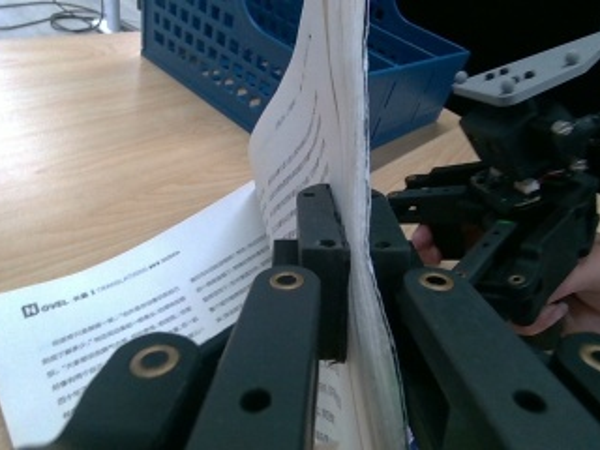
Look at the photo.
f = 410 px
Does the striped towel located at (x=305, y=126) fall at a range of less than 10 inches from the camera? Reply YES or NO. not found
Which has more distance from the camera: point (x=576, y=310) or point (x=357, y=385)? point (x=576, y=310)
